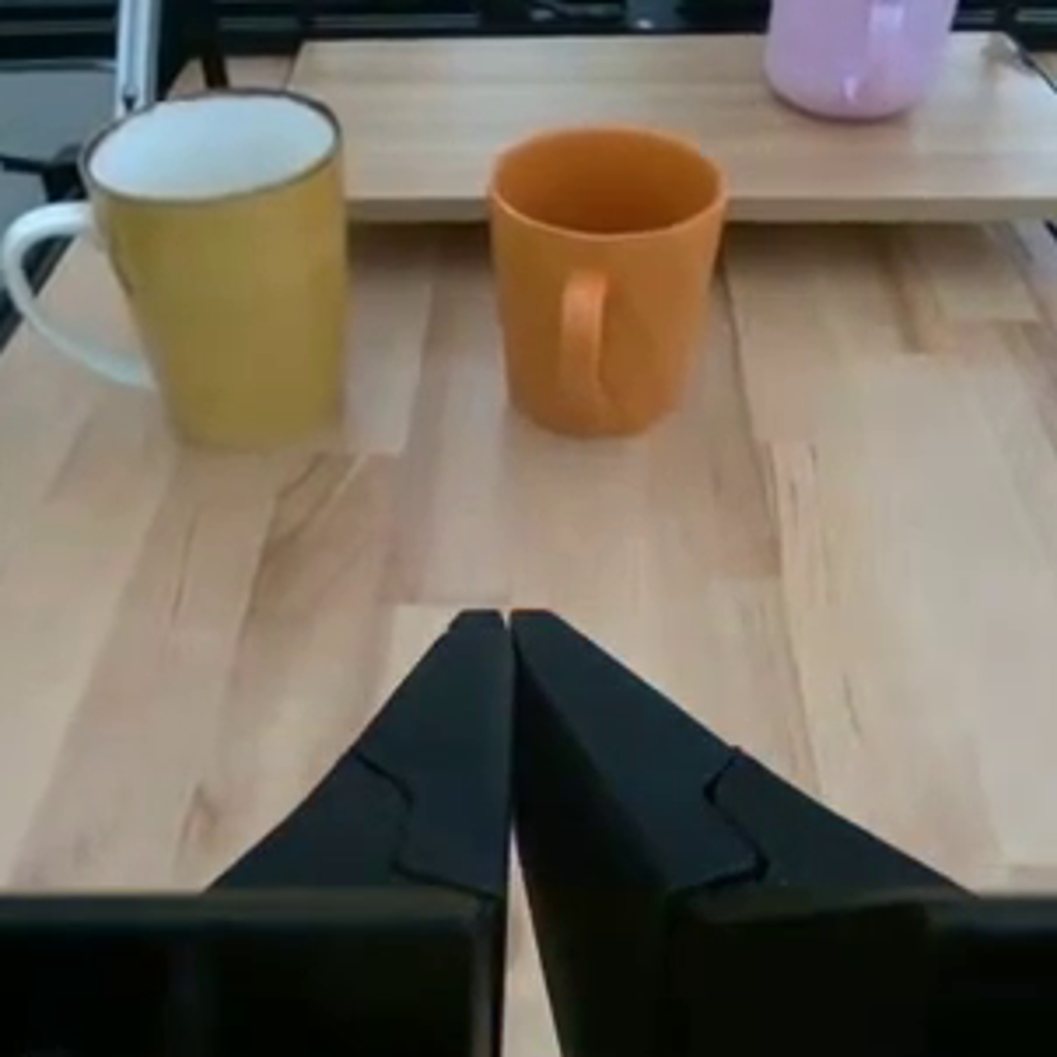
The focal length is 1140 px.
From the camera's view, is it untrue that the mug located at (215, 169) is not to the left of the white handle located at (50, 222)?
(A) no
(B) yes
(A)
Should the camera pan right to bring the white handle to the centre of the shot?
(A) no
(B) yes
(A)
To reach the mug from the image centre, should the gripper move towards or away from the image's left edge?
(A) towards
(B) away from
(A)
